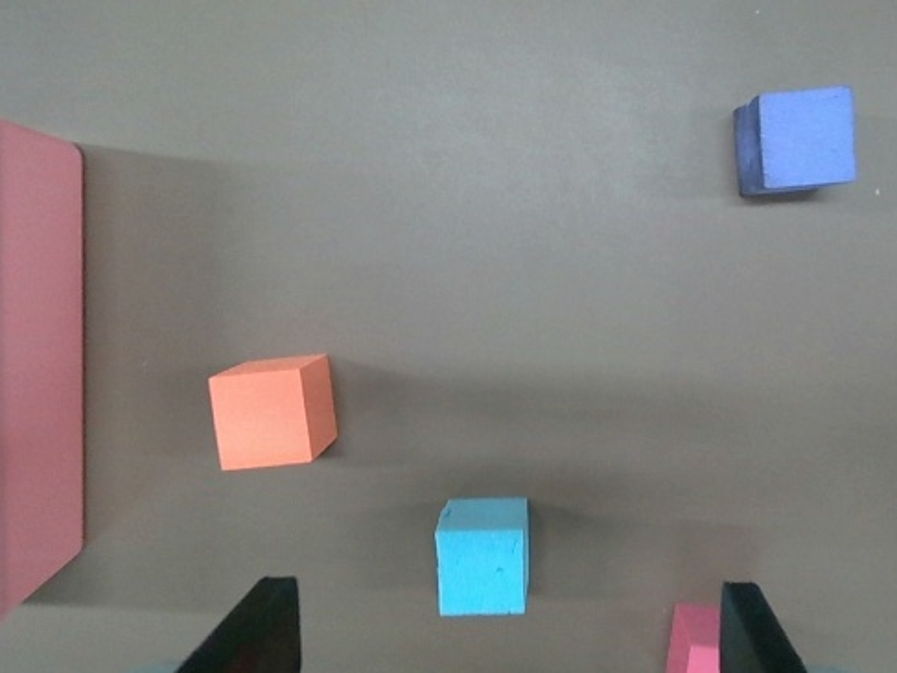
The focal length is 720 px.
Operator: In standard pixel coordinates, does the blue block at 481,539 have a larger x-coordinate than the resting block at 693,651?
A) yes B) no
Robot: B) no
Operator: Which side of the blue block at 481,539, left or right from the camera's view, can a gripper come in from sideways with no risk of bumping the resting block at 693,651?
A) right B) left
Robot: B) left
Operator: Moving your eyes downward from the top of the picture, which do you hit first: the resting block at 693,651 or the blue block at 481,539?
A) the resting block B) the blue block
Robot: B) the blue block
